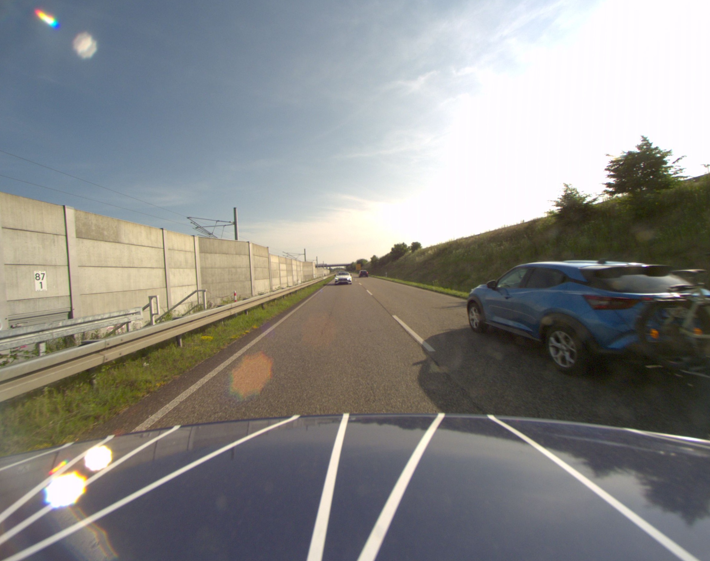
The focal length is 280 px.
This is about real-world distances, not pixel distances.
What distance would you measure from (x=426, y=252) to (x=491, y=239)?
21969mm

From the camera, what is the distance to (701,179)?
12.6 m

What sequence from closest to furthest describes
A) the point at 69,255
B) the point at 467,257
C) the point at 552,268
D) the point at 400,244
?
1. the point at 69,255
2. the point at 552,268
3. the point at 467,257
4. the point at 400,244

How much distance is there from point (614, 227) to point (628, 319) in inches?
552

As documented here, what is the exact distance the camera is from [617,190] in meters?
13.0

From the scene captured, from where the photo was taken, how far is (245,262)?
841 inches

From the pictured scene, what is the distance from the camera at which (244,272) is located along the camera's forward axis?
21157 mm

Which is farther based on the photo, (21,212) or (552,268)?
(552,268)

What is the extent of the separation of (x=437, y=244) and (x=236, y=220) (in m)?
32.1

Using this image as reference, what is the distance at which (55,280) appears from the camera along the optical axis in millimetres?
8662

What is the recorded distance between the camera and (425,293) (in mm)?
18503

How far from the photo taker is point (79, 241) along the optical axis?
9.63 meters

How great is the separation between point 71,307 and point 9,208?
3.35 m

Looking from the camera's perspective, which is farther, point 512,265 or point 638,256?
point 512,265

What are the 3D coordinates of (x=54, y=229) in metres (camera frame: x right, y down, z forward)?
(-9.70, -1.66, 8.74)

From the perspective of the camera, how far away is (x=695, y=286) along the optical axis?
262 centimetres

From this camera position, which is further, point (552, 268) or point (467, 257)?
point (467, 257)

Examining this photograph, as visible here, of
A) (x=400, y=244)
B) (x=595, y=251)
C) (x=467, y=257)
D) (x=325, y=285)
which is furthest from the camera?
(x=400, y=244)

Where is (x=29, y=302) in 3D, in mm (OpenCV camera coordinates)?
(-9551, 657, 7975)

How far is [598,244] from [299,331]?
14.2 meters

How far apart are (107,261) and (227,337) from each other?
7.69 meters

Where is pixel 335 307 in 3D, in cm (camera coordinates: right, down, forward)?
(-90, 122, 1284)

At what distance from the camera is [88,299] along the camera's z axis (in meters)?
9.87
